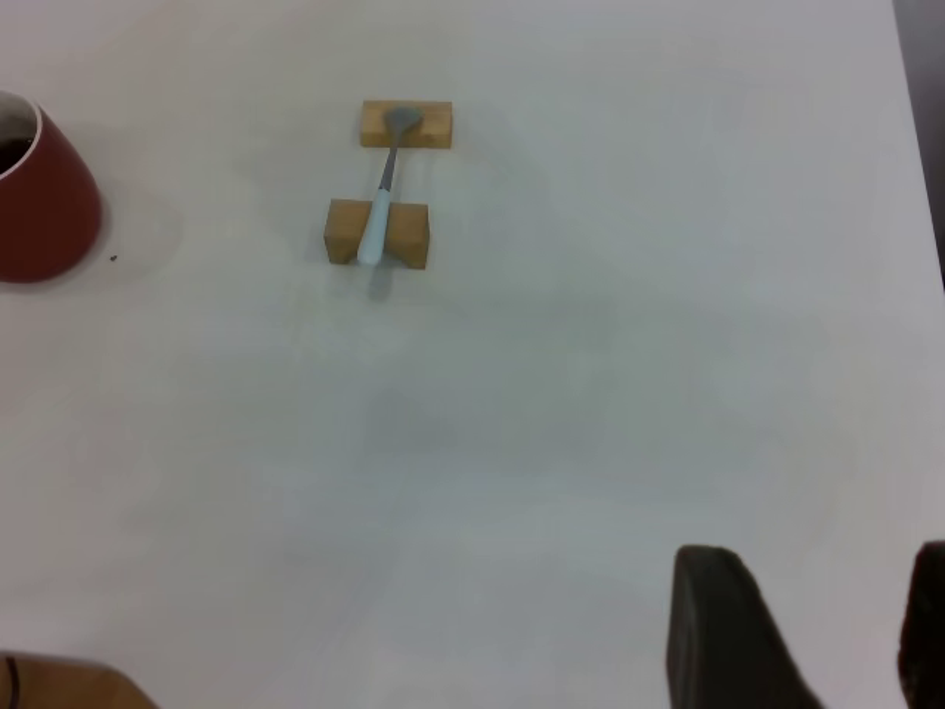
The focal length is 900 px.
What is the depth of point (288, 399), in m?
0.533
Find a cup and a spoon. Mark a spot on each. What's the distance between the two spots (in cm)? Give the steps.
Cup: pixel (50, 203), depth ≈ 53.7 cm
Spoon: pixel (402, 118), depth ≈ 61.9 cm
Gap in the image plane ≈ 21.5 cm
Depth gap = 61.9 − 53.7 = 8.2 cm
Total distance = √(gap in the image plane² + depth gap²) = √(21.5² + 8.2²) = 23.0 cm
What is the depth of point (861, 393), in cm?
53.1
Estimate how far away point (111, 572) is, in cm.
48.2
